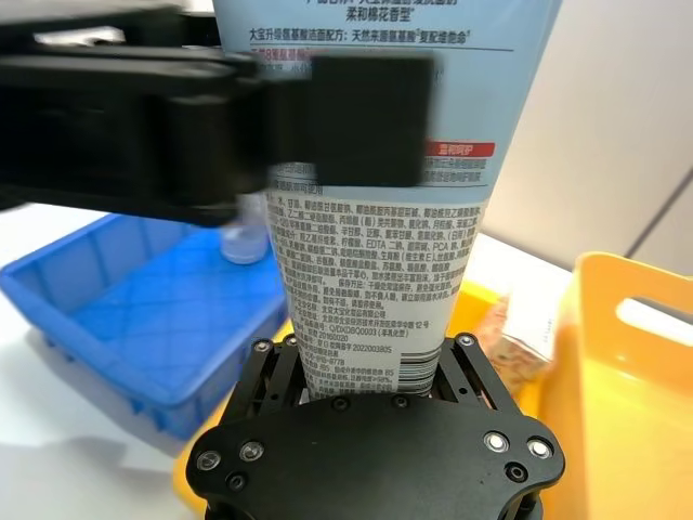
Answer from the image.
Q: Range to pixel column 437, row 86?
A: around 73mm
Q: What is the distance between the camera and pixel column 530, row 230?
A: around 504mm
Q: Give me the range from the camera to pixel column 184, row 271.
A: around 409mm
Q: how far away is pixel column 262, row 24 from the camera in this shot
A: around 71mm
